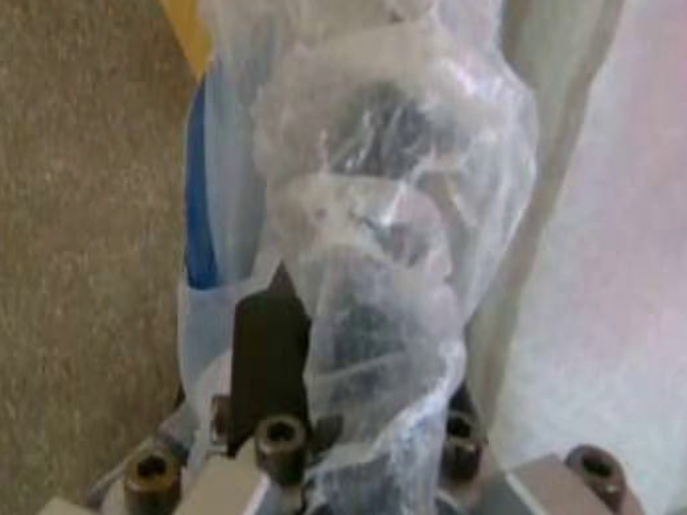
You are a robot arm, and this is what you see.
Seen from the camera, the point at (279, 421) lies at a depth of 10.6 cm.
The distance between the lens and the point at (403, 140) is 11.4 cm.
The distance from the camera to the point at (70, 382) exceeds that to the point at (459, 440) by 22.2 cm.
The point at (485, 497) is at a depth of 9.9 cm.
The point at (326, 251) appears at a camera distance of 10.9 cm.
